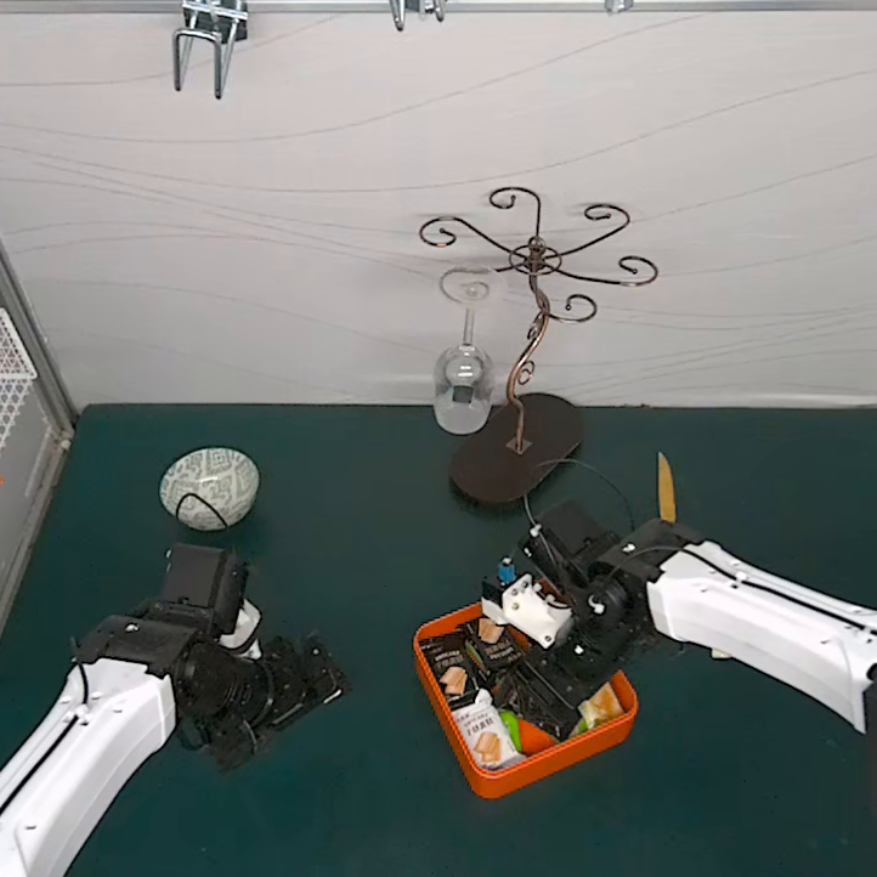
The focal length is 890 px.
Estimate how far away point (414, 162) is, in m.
0.967
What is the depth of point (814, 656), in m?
0.541
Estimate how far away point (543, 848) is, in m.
0.870
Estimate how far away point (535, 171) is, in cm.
101.2
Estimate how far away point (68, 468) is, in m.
1.189
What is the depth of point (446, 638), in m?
0.982
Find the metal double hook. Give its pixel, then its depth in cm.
(213, 9), 79.9 cm
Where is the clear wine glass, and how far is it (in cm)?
(462, 384), 97.3 cm
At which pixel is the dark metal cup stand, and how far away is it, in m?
(526, 436), 1.166 m
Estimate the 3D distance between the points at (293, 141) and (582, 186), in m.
0.327
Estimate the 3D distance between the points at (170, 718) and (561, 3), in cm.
69.4
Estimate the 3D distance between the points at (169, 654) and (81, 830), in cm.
12.6
